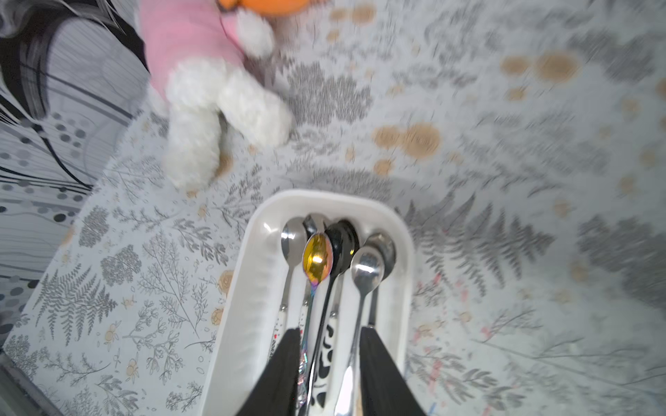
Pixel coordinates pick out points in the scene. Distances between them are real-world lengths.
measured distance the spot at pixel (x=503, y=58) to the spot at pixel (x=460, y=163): 15 centimeters
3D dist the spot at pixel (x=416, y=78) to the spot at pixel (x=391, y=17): 11 centimeters
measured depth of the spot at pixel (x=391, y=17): 35 centimeters
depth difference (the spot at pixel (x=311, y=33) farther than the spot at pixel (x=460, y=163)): 10 centimeters
